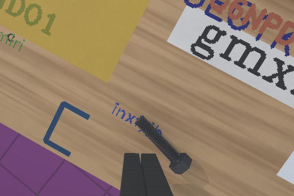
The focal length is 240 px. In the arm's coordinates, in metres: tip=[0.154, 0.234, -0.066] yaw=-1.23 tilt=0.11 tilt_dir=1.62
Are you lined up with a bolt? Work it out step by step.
Bolt: at (168, 150)
Where the gripper would land: (141, 150)
Gap right in the picture ~ 0.017 m
Gap up in the picture ~ 0.004 m
Picture right, in the arm's axes = (cos(yaw), sin(yaw)) = (cos(-1.23), sin(-1.23)) = (0.334, -0.942)
Picture up, in the arm's axes = (-sin(yaw), cos(yaw)) = (0.942, 0.334)
Move = gap right * picture right + gap up * picture up = 0.017 * (0.334, -0.942) + 0.004 * (0.942, 0.334) = (0.009, -0.015) m
Goal = tip + move = (0.154, 0.234) + (0.009, -0.015) = (0.163, 0.219) m
Distance to move = sqrt(0.009**2 + (-0.015)**2) = 0.017 m
Lined up (within 0.02 m)? 0.017 < 0.02, so yes
